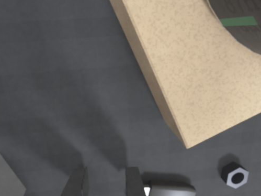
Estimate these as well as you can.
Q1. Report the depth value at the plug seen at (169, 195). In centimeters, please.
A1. 12.4

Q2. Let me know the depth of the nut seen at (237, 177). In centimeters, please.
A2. 13.4

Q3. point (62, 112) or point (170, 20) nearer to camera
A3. point (170, 20)

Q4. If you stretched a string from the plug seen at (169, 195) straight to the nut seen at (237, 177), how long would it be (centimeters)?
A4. 4.5

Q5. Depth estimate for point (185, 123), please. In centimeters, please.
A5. 8.5

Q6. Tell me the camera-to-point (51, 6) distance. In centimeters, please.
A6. 9.3

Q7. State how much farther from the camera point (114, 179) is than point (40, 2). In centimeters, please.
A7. 3.1

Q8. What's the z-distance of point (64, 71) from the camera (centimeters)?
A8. 10.1

